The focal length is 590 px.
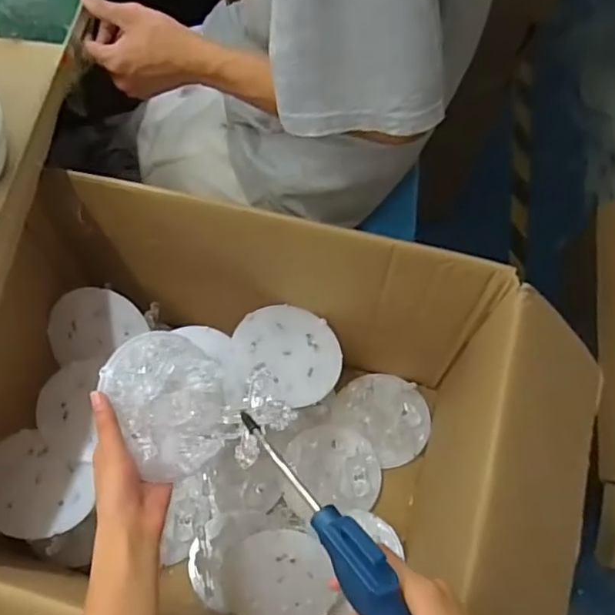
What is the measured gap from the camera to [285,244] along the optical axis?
25.75 inches

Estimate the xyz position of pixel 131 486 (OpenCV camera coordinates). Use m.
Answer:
(-0.142, 0.145, 0.446)

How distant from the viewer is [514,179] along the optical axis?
1586mm

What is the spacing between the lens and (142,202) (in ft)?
2.125

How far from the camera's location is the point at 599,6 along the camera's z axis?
197.8cm

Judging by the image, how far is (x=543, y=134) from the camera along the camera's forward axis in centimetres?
163.5

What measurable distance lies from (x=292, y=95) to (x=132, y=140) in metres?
0.329

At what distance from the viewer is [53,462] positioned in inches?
25.07

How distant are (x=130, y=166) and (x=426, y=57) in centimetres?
42.7

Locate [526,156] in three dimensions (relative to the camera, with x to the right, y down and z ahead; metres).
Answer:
(0.539, -0.355, 1.617)

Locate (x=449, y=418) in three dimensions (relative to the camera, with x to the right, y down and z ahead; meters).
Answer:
(0.177, 0.149, 0.756)

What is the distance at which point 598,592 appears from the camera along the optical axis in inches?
41.35

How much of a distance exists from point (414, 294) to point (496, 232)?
0.926 m

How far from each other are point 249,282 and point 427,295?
211mm

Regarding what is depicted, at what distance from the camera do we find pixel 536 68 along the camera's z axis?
1.673 m

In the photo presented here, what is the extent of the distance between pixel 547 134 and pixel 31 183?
1.405 meters

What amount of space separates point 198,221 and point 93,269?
192mm

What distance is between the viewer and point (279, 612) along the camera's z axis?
0.629m
